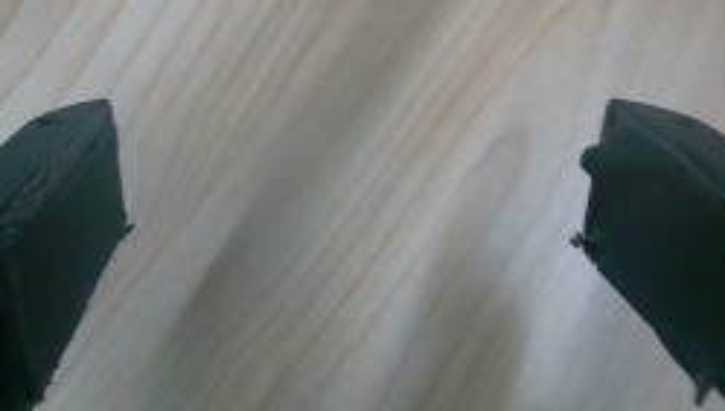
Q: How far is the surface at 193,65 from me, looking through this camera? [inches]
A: 5.4 in.
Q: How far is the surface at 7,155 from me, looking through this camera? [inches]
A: 3.1 in.
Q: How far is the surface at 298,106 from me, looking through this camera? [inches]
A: 5.3 in.
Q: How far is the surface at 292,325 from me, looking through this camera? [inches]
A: 4.8 in.
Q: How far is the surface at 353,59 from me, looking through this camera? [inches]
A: 5.5 in.
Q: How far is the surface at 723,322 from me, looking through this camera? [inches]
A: 3.1 in.
